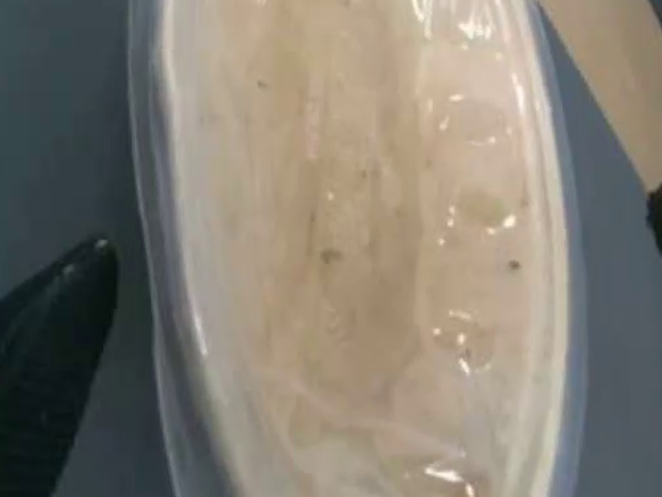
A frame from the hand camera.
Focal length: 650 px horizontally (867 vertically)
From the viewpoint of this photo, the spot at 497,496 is 6.3 inches away.
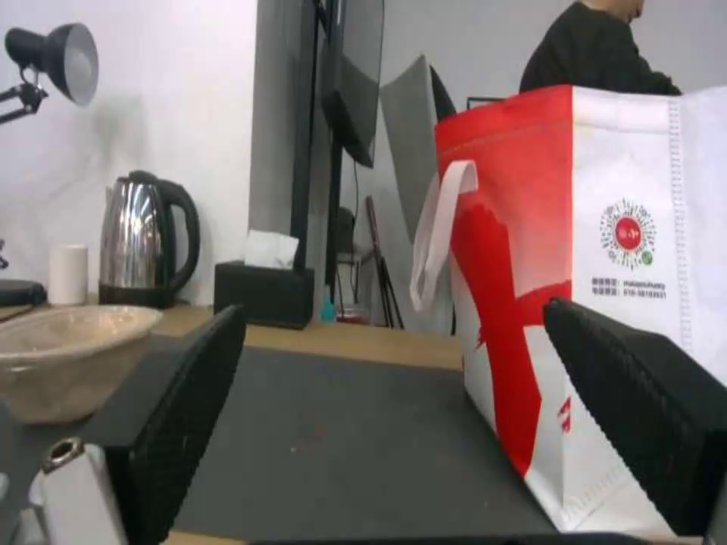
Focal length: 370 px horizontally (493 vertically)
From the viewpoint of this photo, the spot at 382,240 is 114.3 inches away.
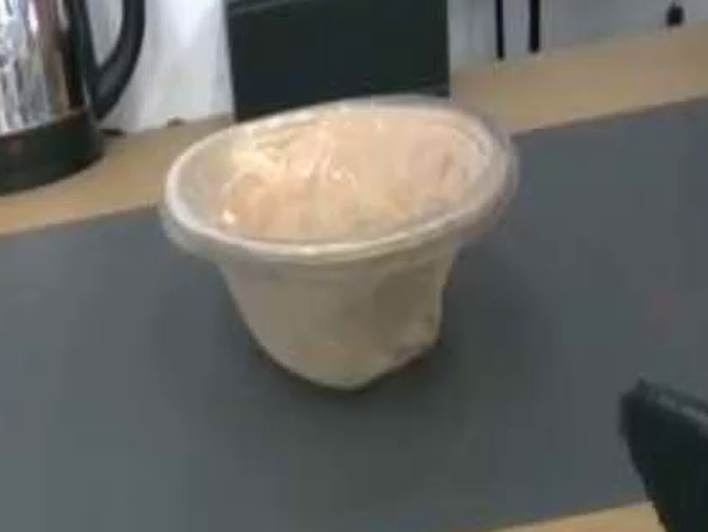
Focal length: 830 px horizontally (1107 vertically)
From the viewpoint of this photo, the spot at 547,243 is 18.0 inches away.
